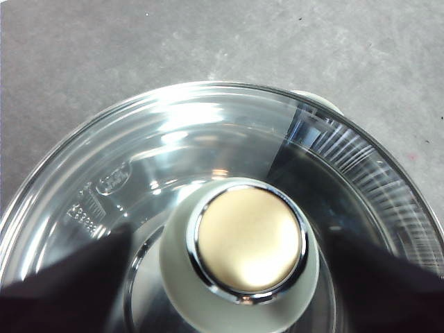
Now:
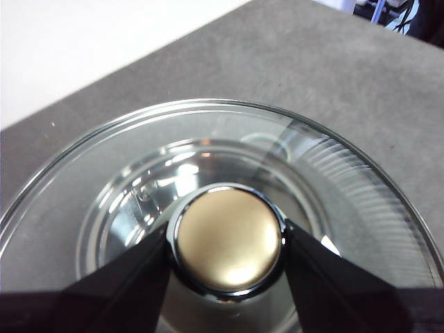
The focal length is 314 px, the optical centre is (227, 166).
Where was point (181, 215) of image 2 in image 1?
moved
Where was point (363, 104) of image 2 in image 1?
[406, 56]
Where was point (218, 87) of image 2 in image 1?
[218, 12]
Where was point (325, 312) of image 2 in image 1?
on the gripper
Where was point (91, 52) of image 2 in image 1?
out of view
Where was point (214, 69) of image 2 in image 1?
out of view
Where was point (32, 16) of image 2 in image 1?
out of view
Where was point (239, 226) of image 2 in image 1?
moved
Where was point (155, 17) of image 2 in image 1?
out of view
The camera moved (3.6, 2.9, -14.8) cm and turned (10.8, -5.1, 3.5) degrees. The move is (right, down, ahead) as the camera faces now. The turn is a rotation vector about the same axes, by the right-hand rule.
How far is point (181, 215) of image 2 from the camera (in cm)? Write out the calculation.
Match in image 1: it moved, so can't triangulate
Depth by eye ≈ 11.2 cm
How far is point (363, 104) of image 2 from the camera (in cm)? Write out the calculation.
Match in image 1: (406, 56)
Lens distortion: small
With the camera's turn undone = (406, 56) rotated by (-10.8, 5.1, -3.5) degrees = (429, 104)
Shift in x = 429 - 363 = 66 px
Pixels from centre = 429 - 227 = 202 px
Depth = (focal length × move right - pixels from centre × move ahead) / shift = (314 × 3.6 - 202 × (-14.8)) / 66 = (1130.4 - (-2989.6)) / 66 = 4120 / 66 = 62.4 cm
